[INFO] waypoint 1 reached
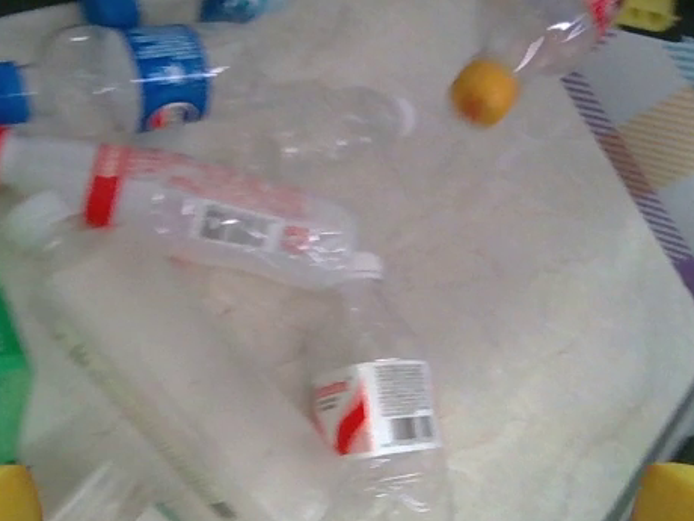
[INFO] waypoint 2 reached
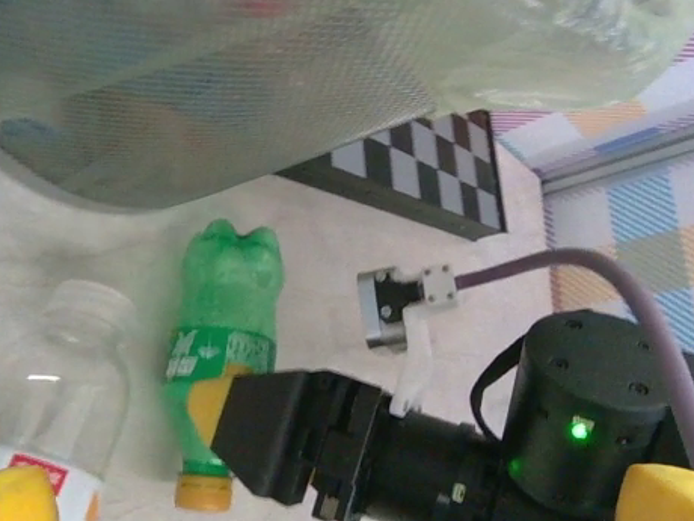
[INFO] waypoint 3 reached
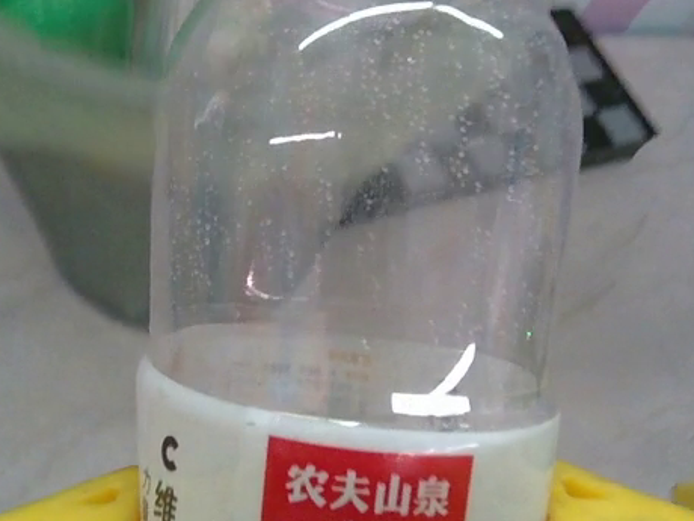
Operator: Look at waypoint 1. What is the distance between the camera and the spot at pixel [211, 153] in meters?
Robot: 0.38 meters
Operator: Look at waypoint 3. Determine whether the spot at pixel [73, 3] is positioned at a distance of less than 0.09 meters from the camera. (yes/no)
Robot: no
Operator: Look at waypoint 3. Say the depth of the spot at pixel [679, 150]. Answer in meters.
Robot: 0.67 meters
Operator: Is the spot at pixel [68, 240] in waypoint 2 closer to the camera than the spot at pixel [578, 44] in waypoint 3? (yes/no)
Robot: yes
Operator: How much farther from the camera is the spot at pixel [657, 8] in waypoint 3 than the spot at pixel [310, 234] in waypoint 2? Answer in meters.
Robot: 0.27 meters
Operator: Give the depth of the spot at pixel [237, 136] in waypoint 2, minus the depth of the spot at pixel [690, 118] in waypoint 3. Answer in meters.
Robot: -0.44 meters
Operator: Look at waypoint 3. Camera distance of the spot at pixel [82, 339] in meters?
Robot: 0.41 meters
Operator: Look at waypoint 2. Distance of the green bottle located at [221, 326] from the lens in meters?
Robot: 0.31 meters
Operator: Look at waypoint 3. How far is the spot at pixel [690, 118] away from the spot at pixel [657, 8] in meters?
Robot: 0.16 meters
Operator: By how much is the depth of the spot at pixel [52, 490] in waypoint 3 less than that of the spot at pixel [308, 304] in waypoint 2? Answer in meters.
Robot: 0.09 meters
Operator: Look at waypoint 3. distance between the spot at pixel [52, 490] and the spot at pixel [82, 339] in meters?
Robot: 0.10 meters
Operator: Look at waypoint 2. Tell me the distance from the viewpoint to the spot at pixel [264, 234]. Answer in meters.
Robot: 0.35 meters
